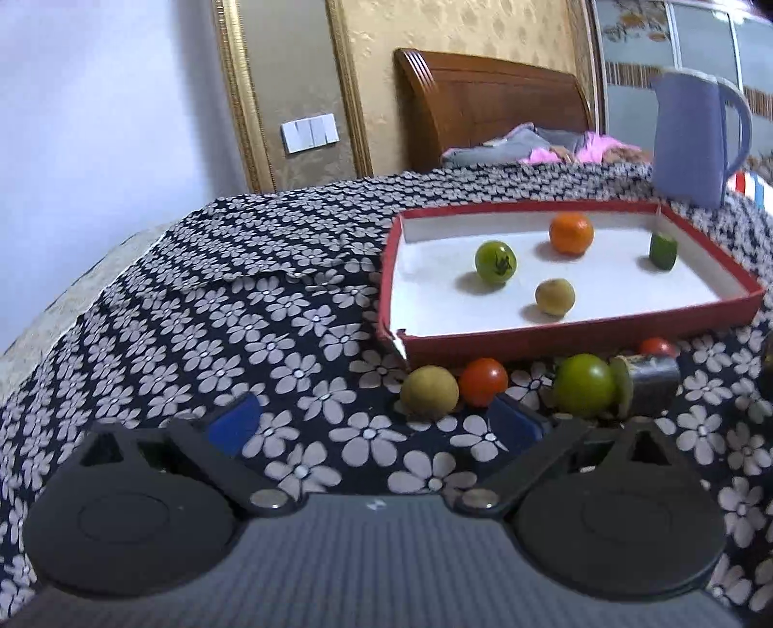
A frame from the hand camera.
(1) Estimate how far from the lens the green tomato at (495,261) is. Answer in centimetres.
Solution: approximately 26.2 centimetres
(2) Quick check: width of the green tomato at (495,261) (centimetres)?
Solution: approximately 3.4 centimetres
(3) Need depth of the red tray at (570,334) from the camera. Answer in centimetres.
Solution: approximately 18.3 centimetres
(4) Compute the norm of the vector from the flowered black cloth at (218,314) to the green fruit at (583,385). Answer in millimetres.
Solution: approximately 291 millimetres
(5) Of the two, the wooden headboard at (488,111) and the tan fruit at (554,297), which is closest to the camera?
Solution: the tan fruit
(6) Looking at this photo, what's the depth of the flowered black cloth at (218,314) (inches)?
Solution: approximately 12.1 inches
